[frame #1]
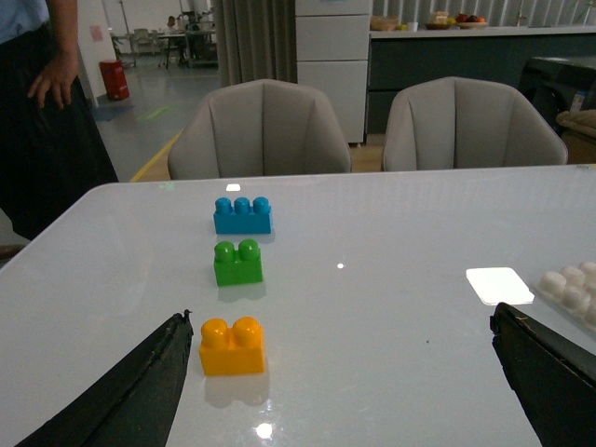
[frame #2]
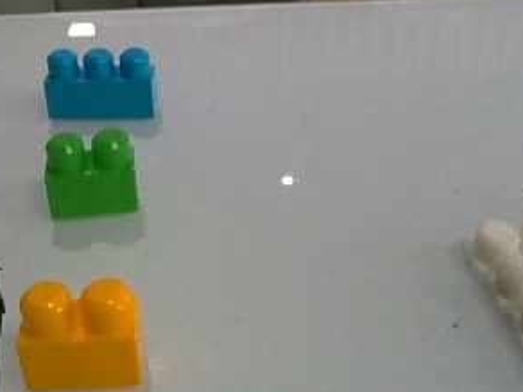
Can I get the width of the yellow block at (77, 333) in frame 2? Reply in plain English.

That'd be about 63 millimeters.

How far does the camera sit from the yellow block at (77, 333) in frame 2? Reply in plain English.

The depth is 368 millimeters.

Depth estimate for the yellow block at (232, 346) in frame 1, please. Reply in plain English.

Looks like 367 millimeters.

